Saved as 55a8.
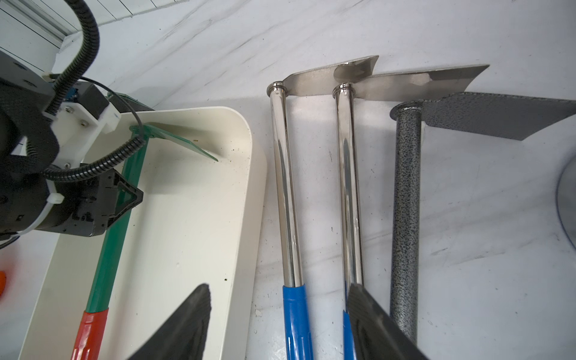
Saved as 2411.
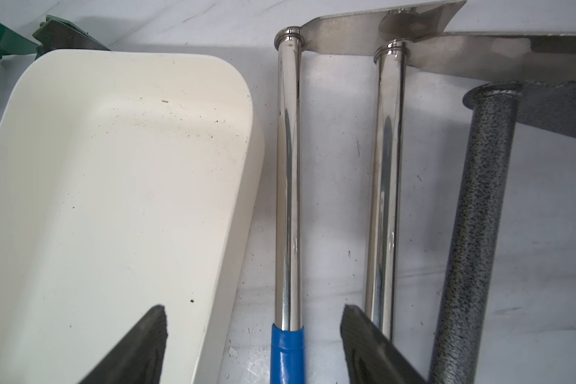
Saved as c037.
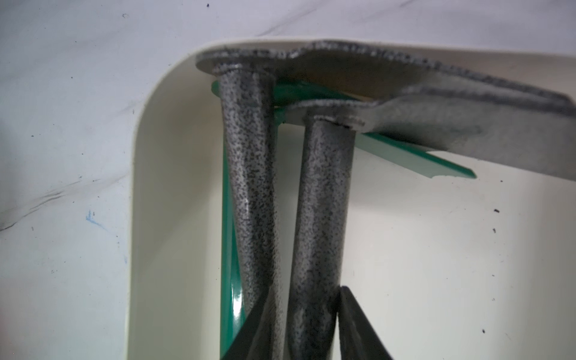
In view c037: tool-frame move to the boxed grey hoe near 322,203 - 1.0 cm to the right; 4.5 cm up; 0.5 cm forward
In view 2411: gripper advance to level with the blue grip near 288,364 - 4.3 cm
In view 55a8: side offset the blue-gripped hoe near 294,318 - 1.4 cm to the right
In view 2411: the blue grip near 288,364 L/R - right
